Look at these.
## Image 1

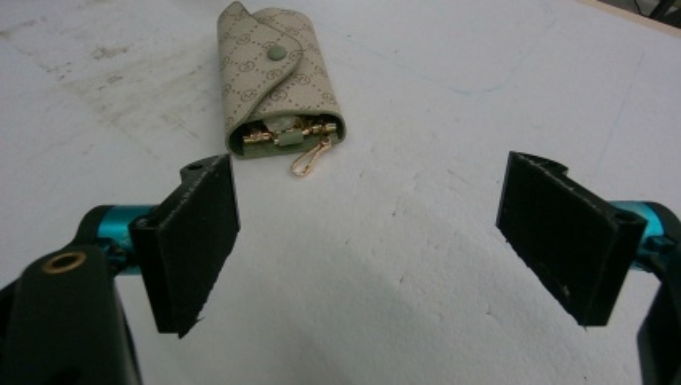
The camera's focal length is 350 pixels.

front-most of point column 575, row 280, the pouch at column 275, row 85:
point column 575, row 280
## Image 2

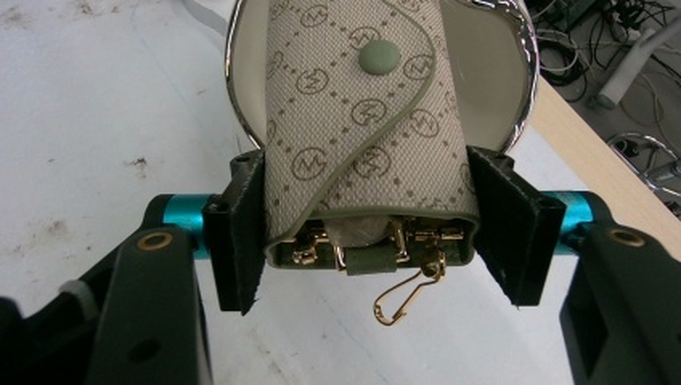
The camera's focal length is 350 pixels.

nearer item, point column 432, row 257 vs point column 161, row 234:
point column 161, row 234
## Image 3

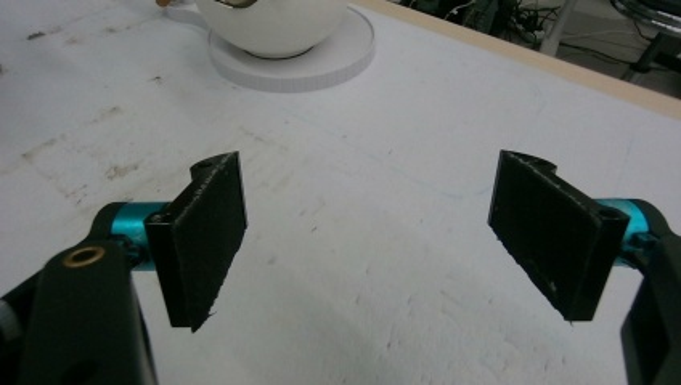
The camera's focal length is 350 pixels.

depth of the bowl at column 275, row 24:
276 millimetres
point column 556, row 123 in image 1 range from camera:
219 millimetres
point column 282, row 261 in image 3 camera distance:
203 millimetres
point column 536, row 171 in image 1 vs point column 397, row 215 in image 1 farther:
point column 397, row 215 in image 1
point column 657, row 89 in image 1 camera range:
249 millimetres
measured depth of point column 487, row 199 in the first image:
178 millimetres
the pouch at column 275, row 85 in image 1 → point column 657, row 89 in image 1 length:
271 millimetres
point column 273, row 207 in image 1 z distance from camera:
166 millimetres
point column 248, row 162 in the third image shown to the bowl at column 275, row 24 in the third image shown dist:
115 millimetres
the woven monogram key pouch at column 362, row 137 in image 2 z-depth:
92 millimetres
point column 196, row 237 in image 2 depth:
83 millimetres
